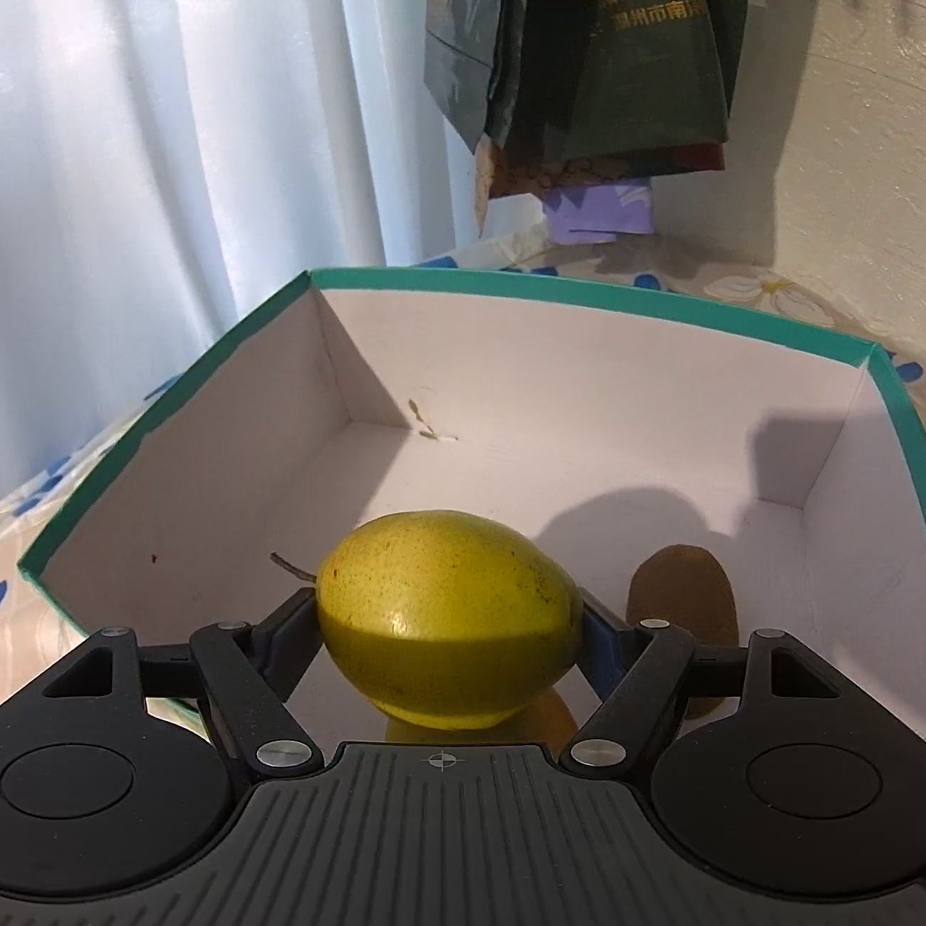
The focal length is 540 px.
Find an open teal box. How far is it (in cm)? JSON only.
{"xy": [580, 293], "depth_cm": 22.6}
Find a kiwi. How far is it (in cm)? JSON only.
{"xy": [685, 598], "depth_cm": 18.8}
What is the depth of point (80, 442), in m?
0.414
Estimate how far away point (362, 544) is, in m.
0.121
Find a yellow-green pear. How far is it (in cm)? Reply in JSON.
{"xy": [445, 627], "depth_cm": 10.5}
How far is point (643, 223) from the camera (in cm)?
33.1
